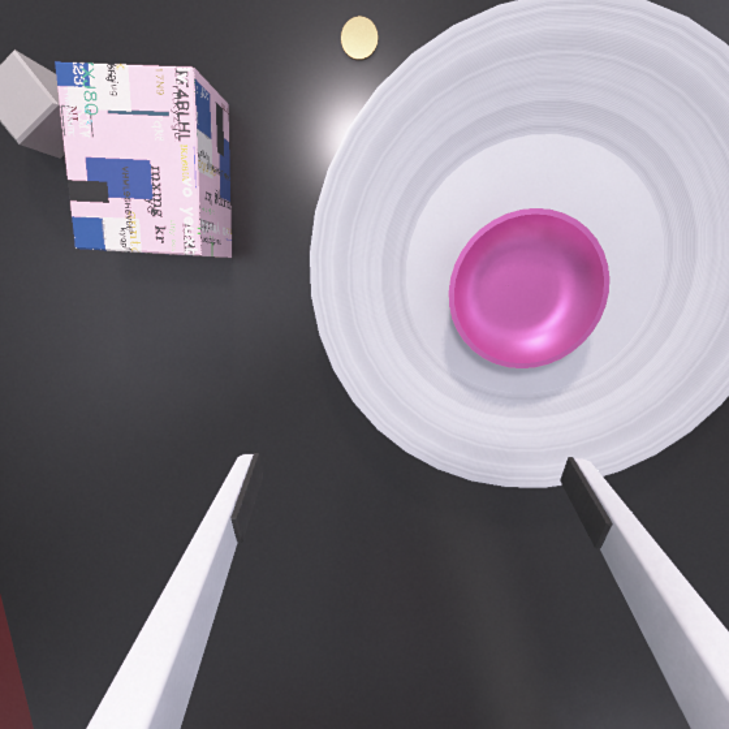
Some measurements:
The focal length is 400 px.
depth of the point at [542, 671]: 306 millimeters
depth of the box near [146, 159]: 193 millimeters
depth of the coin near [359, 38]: 214 millimeters
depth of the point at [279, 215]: 238 millimeters
